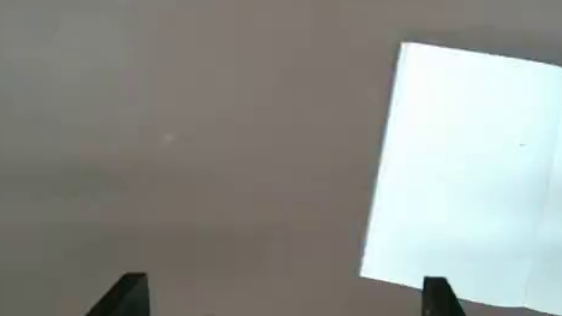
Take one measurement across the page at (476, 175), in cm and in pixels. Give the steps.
Physical size: about 14.3 cm
Endpoints: (380, 158), (546, 189)
Size in pixels = sqrt((546 - 380)^2 + (189 - 158)^2) = 169 px
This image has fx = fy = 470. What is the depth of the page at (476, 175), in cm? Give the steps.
Distance from the camera = focal length * physical size / size in pixels = 470 * 14.3 / 169 = 39.8 cm
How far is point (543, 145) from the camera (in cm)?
39.4
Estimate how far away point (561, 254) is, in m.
0.401
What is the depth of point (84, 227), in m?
0.433
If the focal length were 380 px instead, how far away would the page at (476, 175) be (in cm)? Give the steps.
Distance from the camera = focal length * physical size / size in pixels = 380 * 14.3 / 169 = 32.2 cm
